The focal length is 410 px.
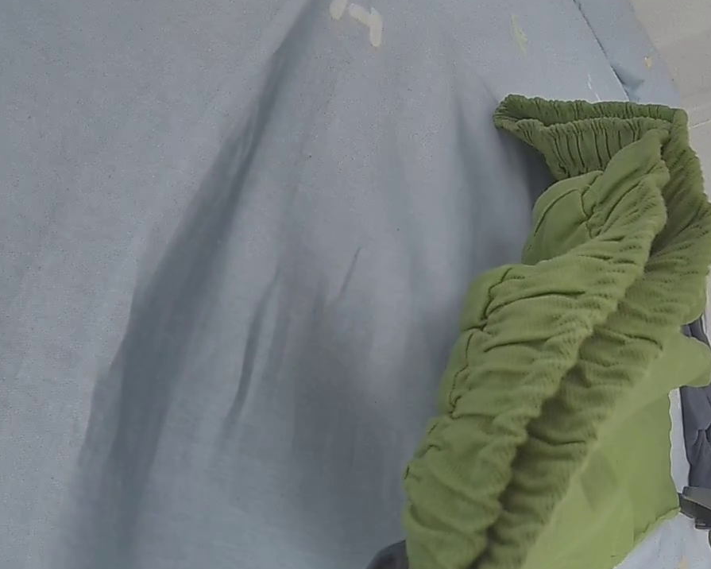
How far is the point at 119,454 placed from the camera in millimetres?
87

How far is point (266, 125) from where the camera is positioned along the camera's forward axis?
13.3cm

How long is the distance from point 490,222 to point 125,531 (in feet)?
0.649

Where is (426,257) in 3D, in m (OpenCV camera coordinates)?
(0.029, -0.011, 0.168)

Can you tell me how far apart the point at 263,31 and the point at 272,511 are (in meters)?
0.157

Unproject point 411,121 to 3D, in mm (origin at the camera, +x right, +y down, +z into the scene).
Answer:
(23, -74, 183)

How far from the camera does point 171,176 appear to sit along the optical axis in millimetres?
111

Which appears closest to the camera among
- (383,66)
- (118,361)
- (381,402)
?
(118,361)

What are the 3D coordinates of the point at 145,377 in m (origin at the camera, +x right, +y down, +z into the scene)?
(-0.051, 0.021, 0.095)

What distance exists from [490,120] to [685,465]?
55.7 cm

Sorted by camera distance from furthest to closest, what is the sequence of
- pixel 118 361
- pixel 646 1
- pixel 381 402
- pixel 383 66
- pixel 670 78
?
pixel 646 1
pixel 670 78
pixel 383 66
pixel 381 402
pixel 118 361

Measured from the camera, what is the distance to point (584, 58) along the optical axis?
0.464 meters

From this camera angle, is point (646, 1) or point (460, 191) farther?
point (646, 1)

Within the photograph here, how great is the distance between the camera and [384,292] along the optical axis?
150mm

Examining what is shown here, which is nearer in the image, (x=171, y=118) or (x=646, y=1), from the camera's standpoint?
(x=171, y=118)

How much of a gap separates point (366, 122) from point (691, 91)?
170.9cm

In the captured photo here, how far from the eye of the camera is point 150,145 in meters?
0.109

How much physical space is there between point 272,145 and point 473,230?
106 mm

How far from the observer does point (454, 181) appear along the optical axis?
0.194 meters

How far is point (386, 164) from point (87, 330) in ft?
0.396

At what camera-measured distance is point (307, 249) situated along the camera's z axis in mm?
133

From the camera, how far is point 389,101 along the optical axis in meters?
0.176

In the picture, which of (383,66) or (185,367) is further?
(383,66)
